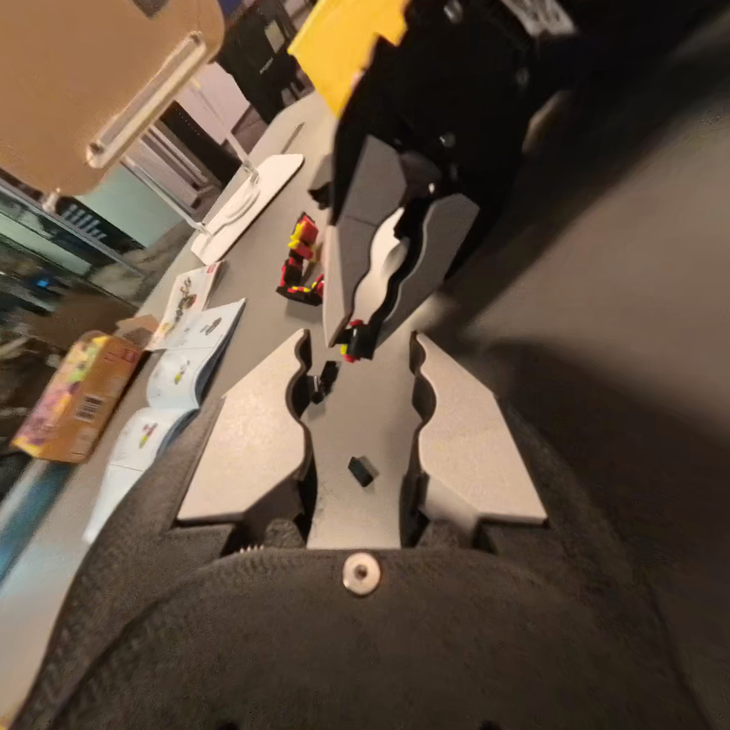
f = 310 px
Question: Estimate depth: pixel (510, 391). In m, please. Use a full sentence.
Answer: Pixel (510, 391) lies at roughly 0.16m from the camera.

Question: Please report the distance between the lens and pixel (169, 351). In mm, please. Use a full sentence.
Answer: The z-distance from the camera to pixel (169, 351) is 369mm.

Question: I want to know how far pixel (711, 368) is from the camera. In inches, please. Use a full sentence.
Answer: The camera sees pixel (711, 368) at a depth of 5in.

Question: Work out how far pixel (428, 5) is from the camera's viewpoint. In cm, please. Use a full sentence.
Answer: From the viewpoint of this photo, pixel (428, 5) is 12cm away.

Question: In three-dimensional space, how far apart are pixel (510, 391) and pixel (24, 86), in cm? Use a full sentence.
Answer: From pixel (510, 391) to pixel (24, 86) it is 57cm.

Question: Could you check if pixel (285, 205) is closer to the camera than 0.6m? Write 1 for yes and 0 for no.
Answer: 1

